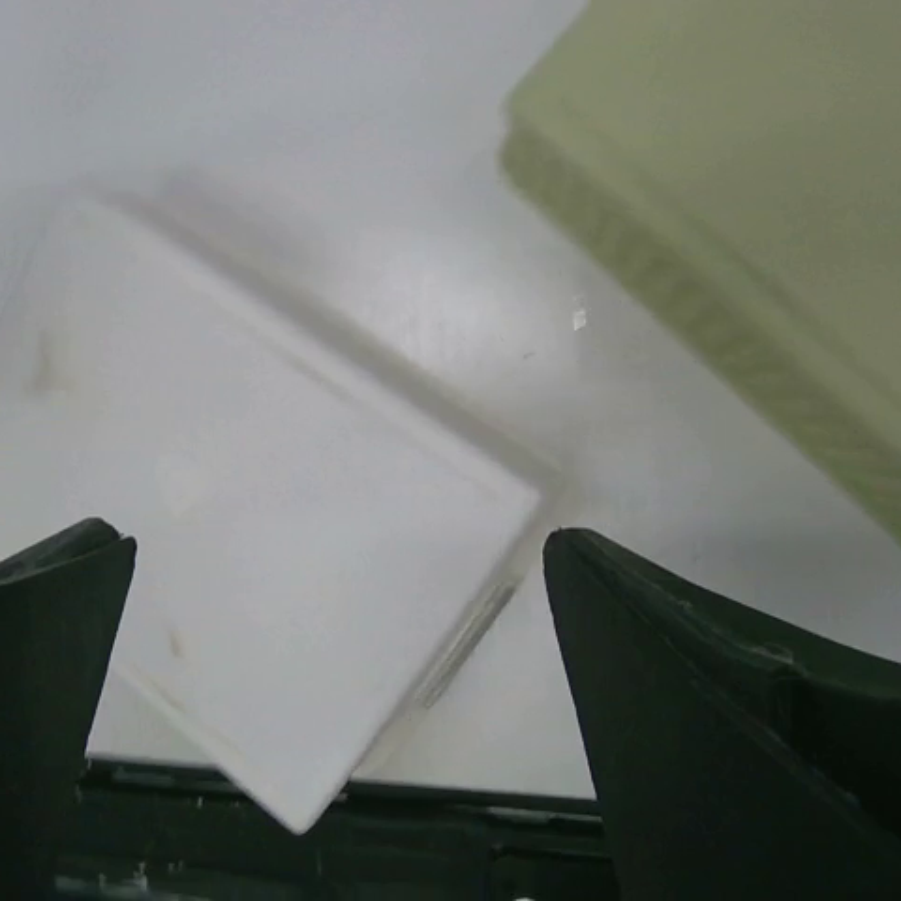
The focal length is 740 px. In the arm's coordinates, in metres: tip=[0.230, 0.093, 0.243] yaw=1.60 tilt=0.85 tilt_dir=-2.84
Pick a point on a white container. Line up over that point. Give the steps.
White container: pixel (336, 526)
Going straight down, the gripper lands at: (453, 467)
Gap right in the image ≈ -0.049 m
Gap up in the image ≈ -0.027 m
Image right, in the arm's axes = (cos(yaw), sin(yaw)) = (cos(1.60), sin(1.60)) = (-0.029, 1.000)
Image up, in the arm's axes = (-sin(yaw), cos(yaw)) = (-1.000, -0.029)
Move = gap right × image right + gap up × image up = -0.049 × (-0.029, 1.000) + (-0.027) × (-1.000, -0.029) = (0.028, -0.048) m
Target = tip + move = (0.230, 0.093) + (0.028, -0.048) = (0.258, 0.045) m
Length of the move = √(0.028² + (-0.048)²) = 0.056 m
Already lined up (within 0.02 m)? 0.056 ≥ 0.02, so no
